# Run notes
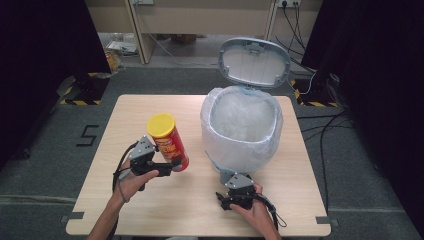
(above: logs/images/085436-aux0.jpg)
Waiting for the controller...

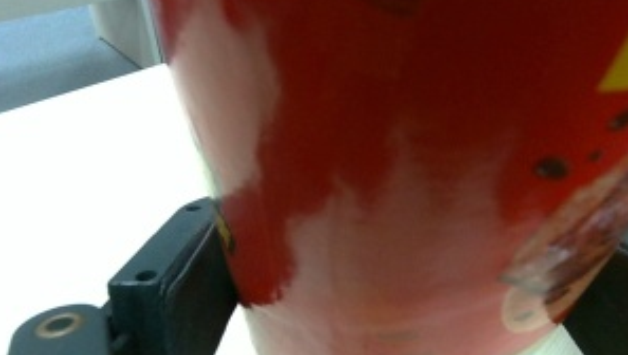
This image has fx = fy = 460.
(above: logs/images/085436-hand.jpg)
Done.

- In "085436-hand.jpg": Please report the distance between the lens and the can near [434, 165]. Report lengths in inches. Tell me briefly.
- 1.6 inches or so.
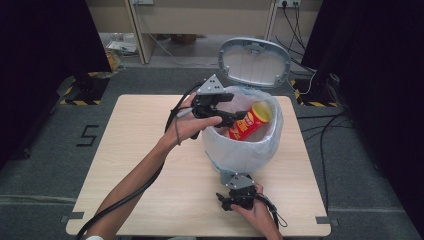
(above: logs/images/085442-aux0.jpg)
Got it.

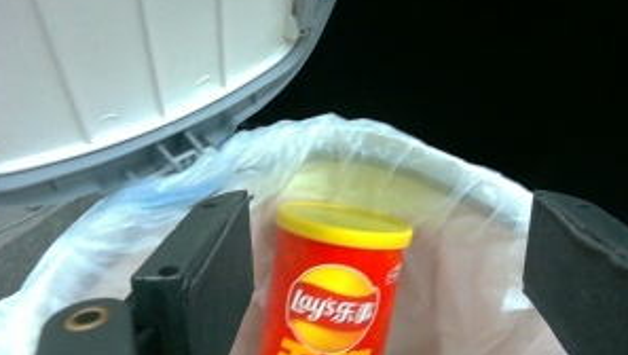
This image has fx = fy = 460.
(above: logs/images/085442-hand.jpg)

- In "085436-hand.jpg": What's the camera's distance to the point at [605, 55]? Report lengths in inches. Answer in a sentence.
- It's 1.3 inches away.
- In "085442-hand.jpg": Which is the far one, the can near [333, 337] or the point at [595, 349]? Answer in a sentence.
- The can near [333, 337] is deeper.
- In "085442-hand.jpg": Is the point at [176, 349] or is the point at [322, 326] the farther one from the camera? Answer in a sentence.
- The point at [322, 326] is further away.
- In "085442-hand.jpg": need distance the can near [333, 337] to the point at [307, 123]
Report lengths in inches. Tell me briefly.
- Approximately 4.5 inches.
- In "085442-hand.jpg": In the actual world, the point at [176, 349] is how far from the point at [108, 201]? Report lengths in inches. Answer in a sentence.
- The distance is about 6.0 inches.
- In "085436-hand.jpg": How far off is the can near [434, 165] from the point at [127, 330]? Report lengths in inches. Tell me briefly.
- Estimated: 2.1 inches.
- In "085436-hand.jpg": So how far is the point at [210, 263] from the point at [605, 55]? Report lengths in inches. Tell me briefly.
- Approximately 2.7 inches.
